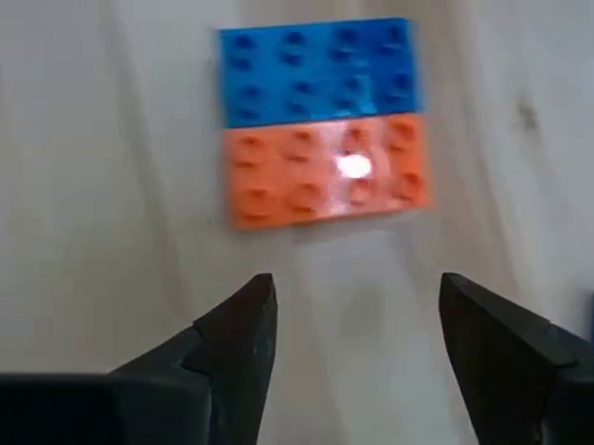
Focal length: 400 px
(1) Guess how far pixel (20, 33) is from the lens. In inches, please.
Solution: 5.6 inches.
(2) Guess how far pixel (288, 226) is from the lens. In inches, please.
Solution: 5.8 inches.
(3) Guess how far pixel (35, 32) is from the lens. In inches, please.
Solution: 5.6 inches.
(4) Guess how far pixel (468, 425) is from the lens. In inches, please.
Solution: 5.8 inches.
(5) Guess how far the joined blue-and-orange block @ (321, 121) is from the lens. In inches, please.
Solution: 5.0 inches.
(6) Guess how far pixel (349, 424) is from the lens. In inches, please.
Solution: 5.7 inches.
